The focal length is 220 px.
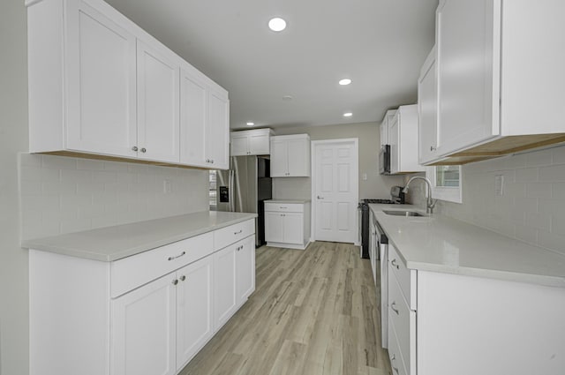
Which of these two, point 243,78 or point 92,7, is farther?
point 243,78

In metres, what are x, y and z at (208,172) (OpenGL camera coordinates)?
(-0.88, 0.18, -2.70)

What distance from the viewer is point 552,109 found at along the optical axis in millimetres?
730

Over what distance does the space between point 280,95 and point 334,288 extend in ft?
8.55

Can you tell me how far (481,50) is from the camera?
86 cm

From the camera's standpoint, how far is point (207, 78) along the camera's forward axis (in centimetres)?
212

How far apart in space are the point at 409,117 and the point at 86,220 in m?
3.39

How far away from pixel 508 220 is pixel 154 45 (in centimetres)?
252

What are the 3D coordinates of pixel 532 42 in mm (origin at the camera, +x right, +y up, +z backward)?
(816, 472, -732)

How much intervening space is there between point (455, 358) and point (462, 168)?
1.55 m

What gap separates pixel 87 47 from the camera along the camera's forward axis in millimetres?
1188

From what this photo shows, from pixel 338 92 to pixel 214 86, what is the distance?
166 cm

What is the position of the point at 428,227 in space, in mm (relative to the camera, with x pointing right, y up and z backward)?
(1076, -293, -1653)

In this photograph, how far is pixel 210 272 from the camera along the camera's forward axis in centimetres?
168

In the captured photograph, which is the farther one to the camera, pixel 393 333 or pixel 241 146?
pixel 241 146

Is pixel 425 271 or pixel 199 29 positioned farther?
pixel 199 29

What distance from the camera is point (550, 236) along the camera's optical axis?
40.0 inches

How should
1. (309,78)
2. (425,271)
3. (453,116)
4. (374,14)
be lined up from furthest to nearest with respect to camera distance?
(309,78) → (374,14) → (453,116) → (425,271)

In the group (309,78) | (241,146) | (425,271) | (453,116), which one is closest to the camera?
(425,271)

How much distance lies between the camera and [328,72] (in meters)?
2.50

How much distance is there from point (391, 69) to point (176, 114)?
2239 mm

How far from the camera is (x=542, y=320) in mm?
773

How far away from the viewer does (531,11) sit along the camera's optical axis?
0.73m
